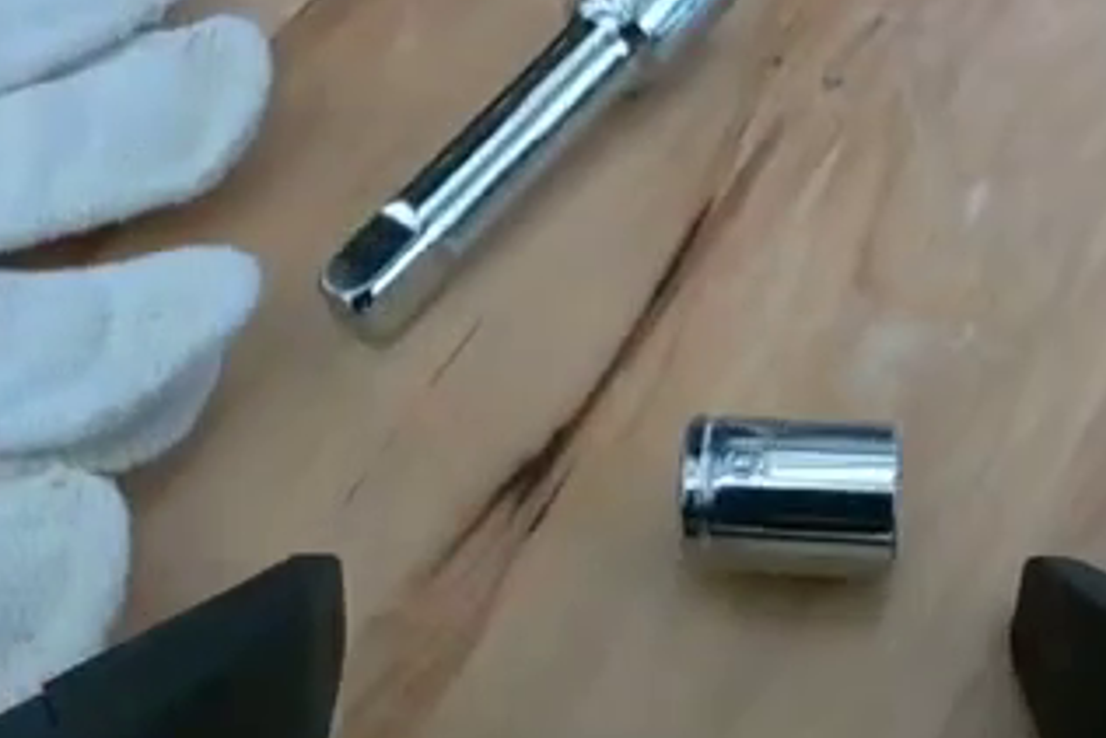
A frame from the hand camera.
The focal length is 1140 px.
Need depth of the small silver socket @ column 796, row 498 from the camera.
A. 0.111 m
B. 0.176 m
A.
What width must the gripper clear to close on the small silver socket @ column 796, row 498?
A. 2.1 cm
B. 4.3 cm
A.
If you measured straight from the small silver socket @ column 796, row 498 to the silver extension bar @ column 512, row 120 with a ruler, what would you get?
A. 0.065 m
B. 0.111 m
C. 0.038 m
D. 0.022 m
A.
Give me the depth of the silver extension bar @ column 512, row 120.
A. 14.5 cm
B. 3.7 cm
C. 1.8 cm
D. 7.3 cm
A.
